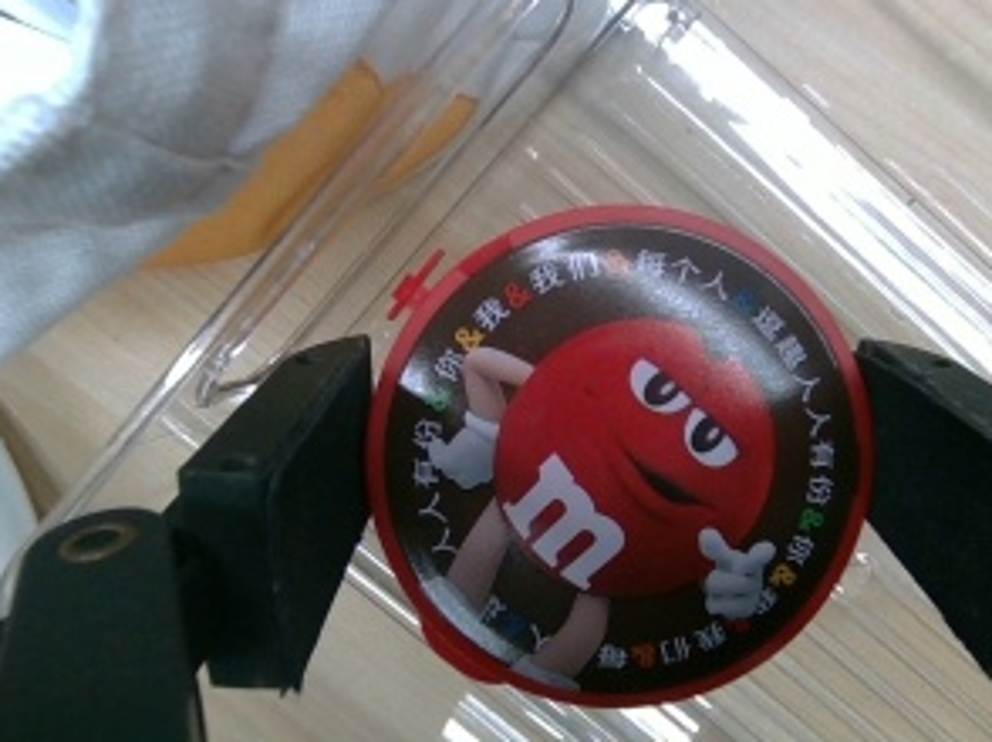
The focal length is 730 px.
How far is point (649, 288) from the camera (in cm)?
7.6
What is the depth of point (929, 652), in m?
0.178
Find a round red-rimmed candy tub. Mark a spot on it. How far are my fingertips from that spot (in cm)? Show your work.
Where the fingertips would meet: at (602, 392), depth ≈ 11.2 cm
Round red-rimmed candy tub: at (615, 446), depth ≈ 7.5 cm
Ahead = object depth - fingertip depth = 7.5 - 11.2 = -3.7 cm
Right of the fingertips ≈ -0.2 cm
Down from the fingertips ≈ 0.3 cm
Distance = √(ahead² + right² + down²) = √((-3.7)² + (-0.2)² + 0.3²) = 3.7 cm
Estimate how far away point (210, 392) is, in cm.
16.8
